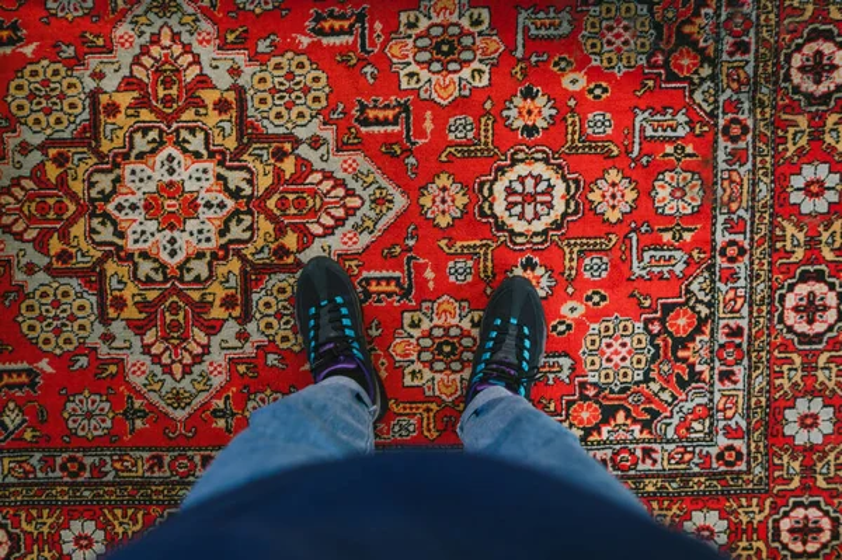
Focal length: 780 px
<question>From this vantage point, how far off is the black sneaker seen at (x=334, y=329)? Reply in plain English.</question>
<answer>The depth is 1.20m.</answer>
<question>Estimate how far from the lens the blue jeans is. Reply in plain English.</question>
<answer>1.03m or so.</answer>
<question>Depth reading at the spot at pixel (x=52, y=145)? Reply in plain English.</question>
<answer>Maybe 1.21m.</answer>
